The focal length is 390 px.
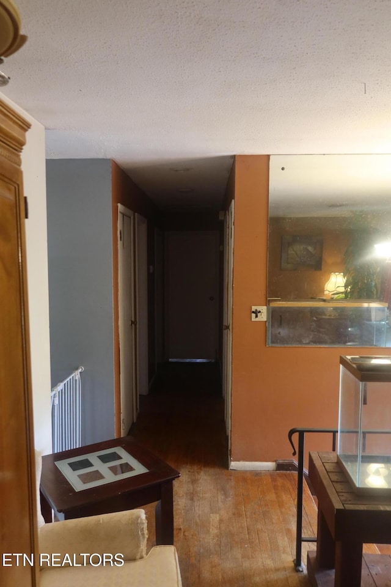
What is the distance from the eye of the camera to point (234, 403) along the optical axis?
10.2 ft

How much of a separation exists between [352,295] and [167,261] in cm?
384

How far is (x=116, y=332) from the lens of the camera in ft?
10.5

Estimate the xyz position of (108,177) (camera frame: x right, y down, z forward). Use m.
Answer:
(-0.68, -0.91, 3.06)

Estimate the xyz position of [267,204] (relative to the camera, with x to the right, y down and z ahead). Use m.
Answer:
(0.55, -0.68, 3.00)

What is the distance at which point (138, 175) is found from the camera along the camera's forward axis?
145 inches

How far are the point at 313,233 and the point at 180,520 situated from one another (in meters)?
2.19

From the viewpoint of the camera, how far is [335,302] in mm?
2967

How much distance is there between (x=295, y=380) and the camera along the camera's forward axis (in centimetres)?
307

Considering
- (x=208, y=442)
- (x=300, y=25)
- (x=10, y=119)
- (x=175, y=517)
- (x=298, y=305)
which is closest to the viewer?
(x=10, y=119)

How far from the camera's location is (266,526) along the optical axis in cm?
245

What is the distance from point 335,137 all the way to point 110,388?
2.43 meters

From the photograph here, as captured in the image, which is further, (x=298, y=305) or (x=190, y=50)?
(x=298, y=305)

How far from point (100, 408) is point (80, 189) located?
68.4 inches

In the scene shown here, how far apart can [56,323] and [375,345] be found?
2.50 metres

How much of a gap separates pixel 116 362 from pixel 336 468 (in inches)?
78.1

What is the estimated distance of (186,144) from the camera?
106 inches

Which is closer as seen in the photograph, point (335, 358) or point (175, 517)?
point (175, 517)

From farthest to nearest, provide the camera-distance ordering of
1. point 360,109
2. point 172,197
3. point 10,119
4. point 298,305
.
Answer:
point 172,197 > point 298,305 > point 360,109 > point 10,119

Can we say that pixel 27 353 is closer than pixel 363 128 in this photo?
Yes

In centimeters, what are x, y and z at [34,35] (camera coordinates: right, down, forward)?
(-56, -90, 137)

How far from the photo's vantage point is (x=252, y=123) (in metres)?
2.25

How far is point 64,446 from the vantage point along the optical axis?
280 cm
